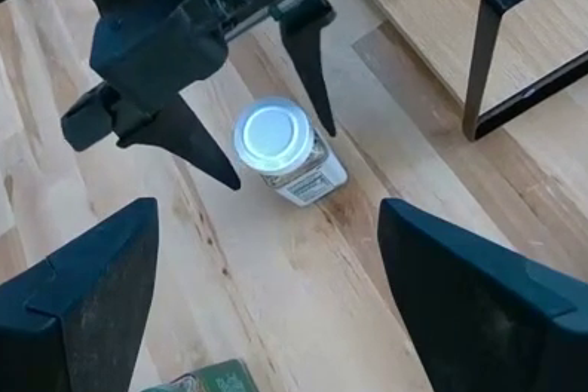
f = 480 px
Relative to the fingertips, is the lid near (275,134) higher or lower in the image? higher
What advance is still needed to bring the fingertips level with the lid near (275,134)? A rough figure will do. approximately 0.16 m
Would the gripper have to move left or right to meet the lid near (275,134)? right
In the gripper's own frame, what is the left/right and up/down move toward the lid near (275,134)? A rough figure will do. 0.02 m right and 0.04 m down
